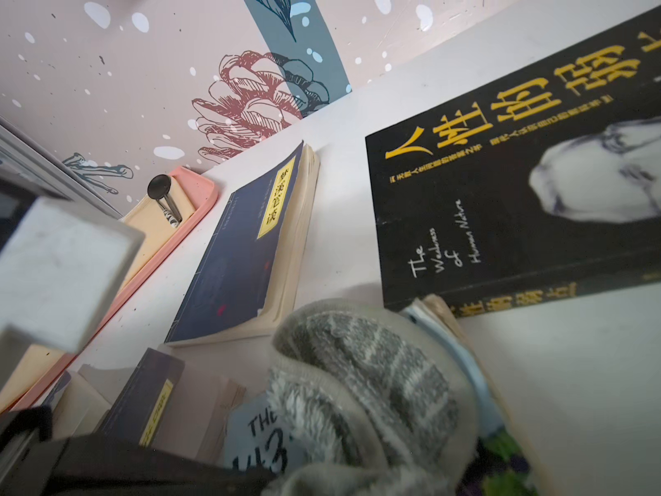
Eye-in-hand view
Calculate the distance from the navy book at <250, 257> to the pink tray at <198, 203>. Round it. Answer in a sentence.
distance from the navy book at <250, 257> to the pink tray at <198, 203> is roughly 0.25 m

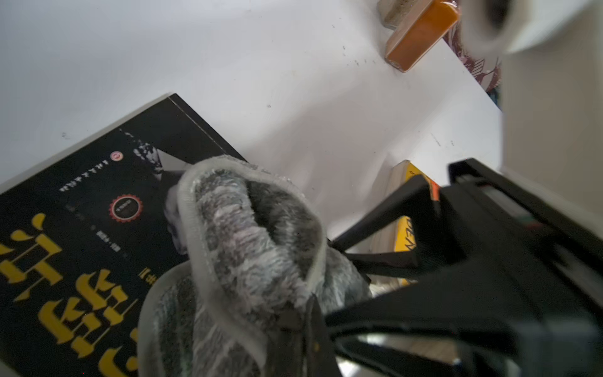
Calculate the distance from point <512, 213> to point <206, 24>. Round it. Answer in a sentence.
distance from point <512, 213> to point <206, 24> is roughly 0.27 m

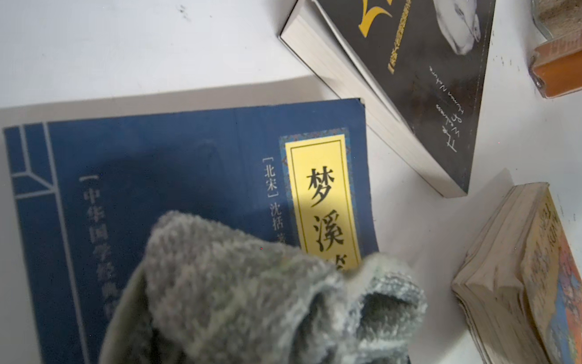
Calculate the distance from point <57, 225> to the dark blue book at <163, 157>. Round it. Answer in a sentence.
distance from point <57, 225> to the dark blue book at <163, 157> is roughly 0.03 m

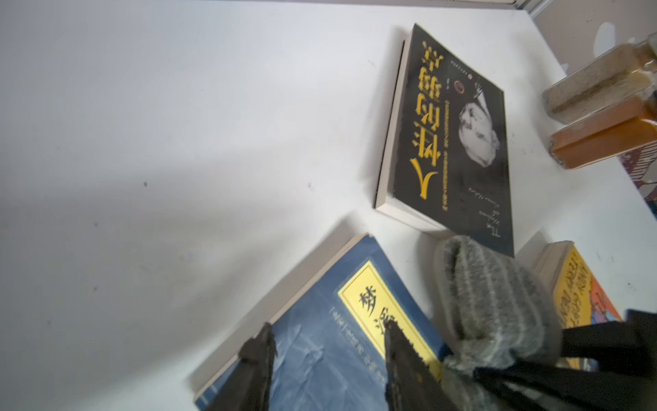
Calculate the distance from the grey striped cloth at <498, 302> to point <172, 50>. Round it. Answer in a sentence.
distance from the grey striped cloth at <498, 302> to point <172, 50> is roughly 0.29 m

